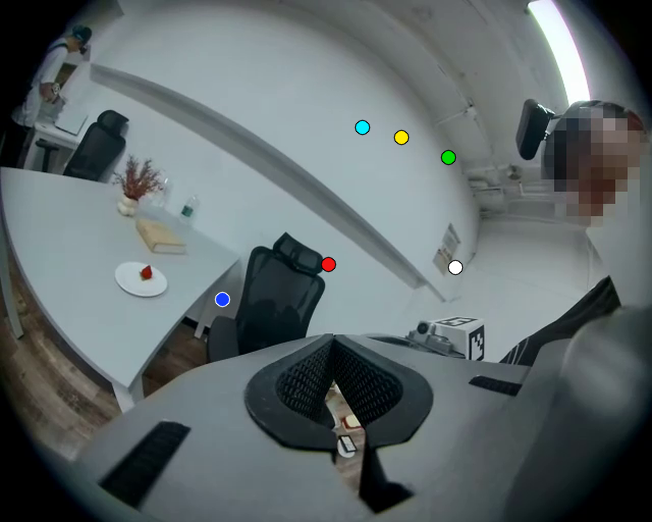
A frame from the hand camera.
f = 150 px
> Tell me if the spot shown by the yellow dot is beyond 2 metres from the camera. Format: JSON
{"estimate": false}
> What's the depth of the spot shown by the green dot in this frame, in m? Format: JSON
{"estimate_m": 1.34}
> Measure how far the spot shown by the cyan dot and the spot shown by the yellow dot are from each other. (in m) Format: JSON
{"estimate_m": 0.42}
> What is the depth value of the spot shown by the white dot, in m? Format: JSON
{"estimate_m": 1.80}
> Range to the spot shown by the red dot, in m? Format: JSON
{"estimate_m": 1.25}
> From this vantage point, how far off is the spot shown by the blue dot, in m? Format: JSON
{"estimate_m": 1.01}
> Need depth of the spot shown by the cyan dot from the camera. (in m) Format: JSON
{"estimate_m": 0.95}
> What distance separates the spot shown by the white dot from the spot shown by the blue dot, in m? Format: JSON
{"estimate_m": 2.70}
